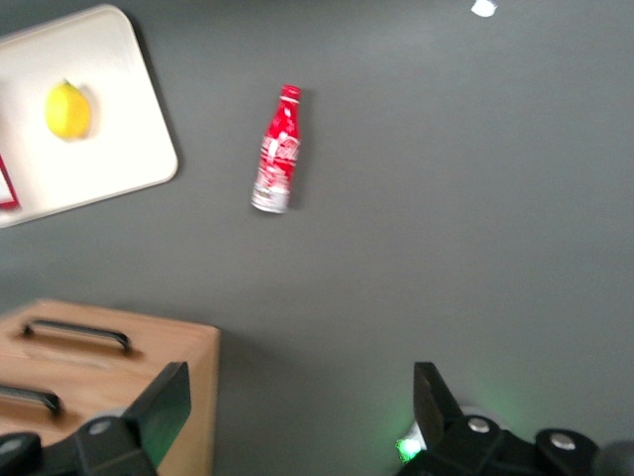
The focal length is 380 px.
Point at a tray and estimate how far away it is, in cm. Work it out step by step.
Pixel: (86, 49)
Edge pixels: (41, 26), (91, 202)
Apparent size = √((91 - 41)² + (202 - 26)²) = 183 px
Actual size ≈ 27.6 cm
Distance = focal length × actual size / apparent size = 380 × 27.6 / 183 = 57.3 cm
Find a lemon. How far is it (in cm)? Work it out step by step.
Pixel: (69, 113)
Edge pixels: (68, 82), (68, 139)
Apparent size = 139 - 82 = 57 px
Actual size ≈ 8.4 cm
Distance = focal length × actual size / apparent size = 380 × 8.4 / 57 = 56.0 cm
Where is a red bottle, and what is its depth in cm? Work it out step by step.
Pixel: (280, 144)
Edge pixels: (268, 210), (291, 85)
Apparent size = √((291 - 268)² + (210 - 85)²) = 127 px
Actual size ≈ 18.8 cm
Distance = focal length × actual size / apparent size = 380 × 18.8 / 127 = 56.3 cm
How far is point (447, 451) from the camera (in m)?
0.082
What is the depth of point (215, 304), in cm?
66.4
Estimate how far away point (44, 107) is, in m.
0.608
